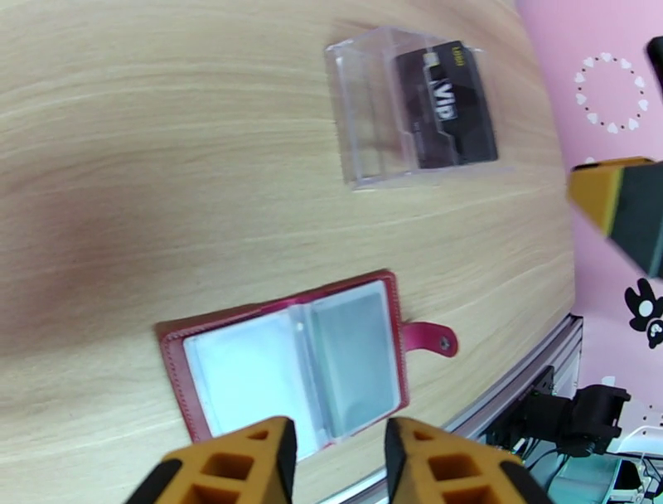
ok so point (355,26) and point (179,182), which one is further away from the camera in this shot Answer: point (355,26)
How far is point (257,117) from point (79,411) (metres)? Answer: 0.190
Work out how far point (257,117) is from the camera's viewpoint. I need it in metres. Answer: 0.186
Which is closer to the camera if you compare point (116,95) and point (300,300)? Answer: point (116,95)
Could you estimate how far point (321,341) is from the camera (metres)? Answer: 0.202
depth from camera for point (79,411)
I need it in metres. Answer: 0.126
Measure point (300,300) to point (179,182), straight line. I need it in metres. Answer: 0.094
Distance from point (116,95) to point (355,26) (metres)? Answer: 0.187
